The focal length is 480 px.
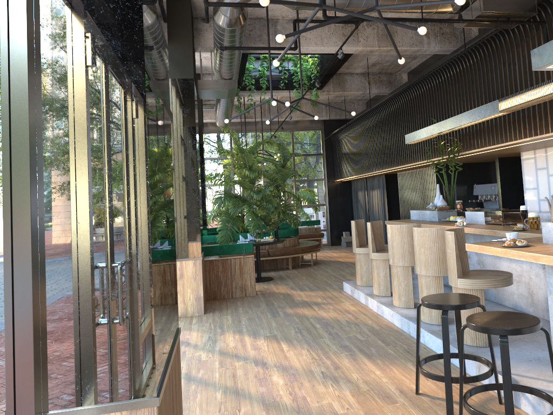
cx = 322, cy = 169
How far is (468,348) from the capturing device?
402 cm

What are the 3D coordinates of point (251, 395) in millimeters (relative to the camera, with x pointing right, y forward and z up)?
(-539, 3669, -1734)

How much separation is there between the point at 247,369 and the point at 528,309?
2.94 metres

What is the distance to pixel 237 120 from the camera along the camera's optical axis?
14.3m

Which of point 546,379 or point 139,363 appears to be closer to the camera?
point 139,363

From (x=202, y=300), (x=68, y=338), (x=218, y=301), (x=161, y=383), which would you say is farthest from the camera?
(x=218, y=301)

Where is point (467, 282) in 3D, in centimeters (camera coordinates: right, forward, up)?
(123, 406, -96)

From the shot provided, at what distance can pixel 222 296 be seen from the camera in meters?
7.57

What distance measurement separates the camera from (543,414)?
2.95 meters

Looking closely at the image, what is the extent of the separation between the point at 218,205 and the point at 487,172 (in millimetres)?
5731

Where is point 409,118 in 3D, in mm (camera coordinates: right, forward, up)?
(1700, 9397, 1000)

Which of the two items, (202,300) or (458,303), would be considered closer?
(458,303)

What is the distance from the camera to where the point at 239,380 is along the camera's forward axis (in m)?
4.01

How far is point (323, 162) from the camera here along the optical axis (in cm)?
1547

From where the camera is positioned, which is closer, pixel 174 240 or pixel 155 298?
pixel 155 298

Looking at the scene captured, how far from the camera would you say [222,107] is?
32.8 feet

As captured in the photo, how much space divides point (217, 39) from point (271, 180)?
5786mm

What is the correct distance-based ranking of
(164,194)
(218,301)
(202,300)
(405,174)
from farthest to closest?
(405,174), (218,301), (202,300), (164,194)

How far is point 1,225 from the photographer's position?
5.10 ft

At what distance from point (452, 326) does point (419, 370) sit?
4.77 feet

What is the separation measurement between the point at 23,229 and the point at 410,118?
8.21 meters

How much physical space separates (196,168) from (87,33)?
4.97m

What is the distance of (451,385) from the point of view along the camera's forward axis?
3.15 meters
